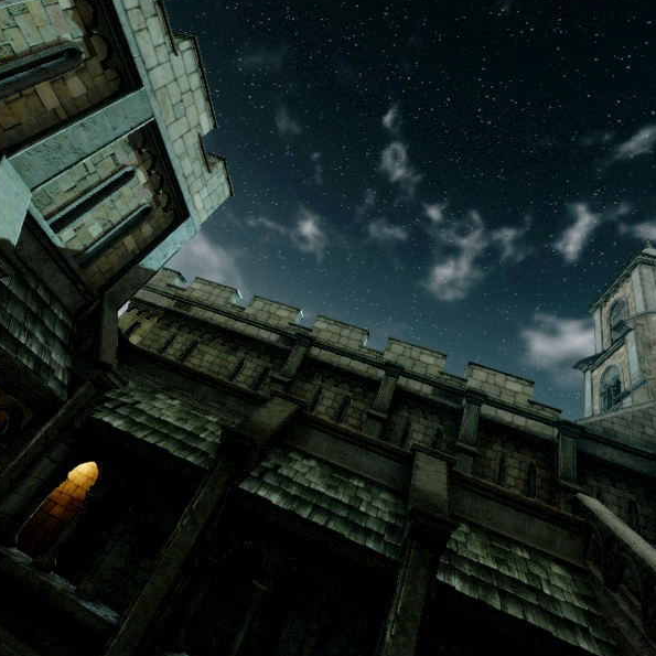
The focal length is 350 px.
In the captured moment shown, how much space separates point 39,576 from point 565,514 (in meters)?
9.40

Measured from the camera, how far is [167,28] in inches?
311

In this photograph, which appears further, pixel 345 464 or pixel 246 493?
pixel 345 464

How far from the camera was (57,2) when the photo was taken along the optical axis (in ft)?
20.0

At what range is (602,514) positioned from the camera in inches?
253

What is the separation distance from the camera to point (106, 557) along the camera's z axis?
577cm

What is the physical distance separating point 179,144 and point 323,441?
8277mm

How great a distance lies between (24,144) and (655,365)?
83.0 ft

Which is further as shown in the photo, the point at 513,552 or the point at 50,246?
the point at 50,246

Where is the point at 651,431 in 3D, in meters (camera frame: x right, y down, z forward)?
(10.44, 3.37, 11.49)

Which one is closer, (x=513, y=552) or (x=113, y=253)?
(x=513, y=552)

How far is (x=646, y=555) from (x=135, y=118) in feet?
39.9

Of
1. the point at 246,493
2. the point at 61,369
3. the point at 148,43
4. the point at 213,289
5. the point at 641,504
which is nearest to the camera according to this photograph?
the point at 246,493

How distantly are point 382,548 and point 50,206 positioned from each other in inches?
345

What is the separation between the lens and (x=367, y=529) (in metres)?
6.06

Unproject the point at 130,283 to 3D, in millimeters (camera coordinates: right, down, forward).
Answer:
(-4996, -1103, 8873)

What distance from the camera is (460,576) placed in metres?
5.61

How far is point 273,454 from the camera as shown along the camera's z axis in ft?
24.5

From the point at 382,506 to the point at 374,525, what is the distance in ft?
1.89

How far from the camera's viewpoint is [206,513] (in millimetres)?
5703

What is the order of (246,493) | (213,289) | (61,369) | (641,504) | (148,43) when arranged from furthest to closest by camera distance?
(213,289)
(641,504)
(148,43)
(61,369)
(246,493)

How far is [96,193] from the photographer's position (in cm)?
786

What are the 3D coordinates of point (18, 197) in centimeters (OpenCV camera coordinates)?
(-511, -214, 580)
